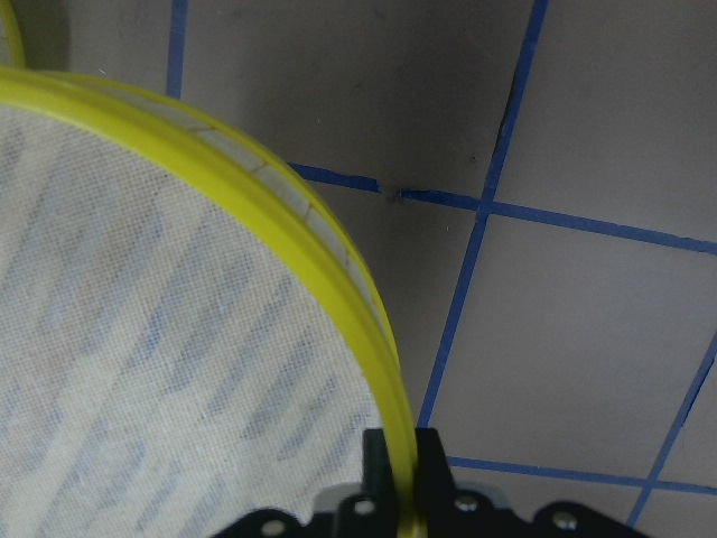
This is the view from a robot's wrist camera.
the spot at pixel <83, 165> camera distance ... 14.3 centimetres
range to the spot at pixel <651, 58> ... 36.9 centimetres
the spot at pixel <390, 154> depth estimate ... 38.0 centimetres
